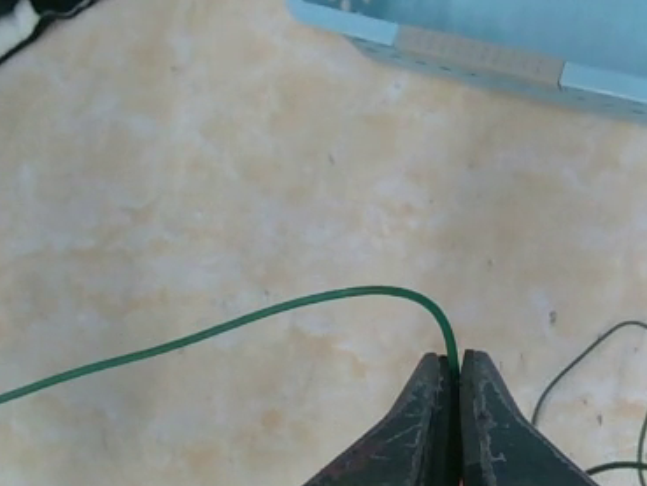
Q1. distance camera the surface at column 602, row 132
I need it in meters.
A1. Roughly 0.380 meters from the viewpoint.

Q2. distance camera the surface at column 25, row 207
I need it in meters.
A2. Roughly 0.541 meters from the viewpoint.

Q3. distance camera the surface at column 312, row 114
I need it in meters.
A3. Roughly 0.458 meters from the viewpoint.

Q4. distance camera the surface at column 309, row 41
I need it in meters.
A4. Roughly 0.468 meters from the viewpoint.

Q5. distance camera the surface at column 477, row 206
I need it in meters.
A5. Roughly 0.404 meters from the viewpoint.

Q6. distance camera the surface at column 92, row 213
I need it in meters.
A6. Roughly 0.516 meters from the viewpoint.

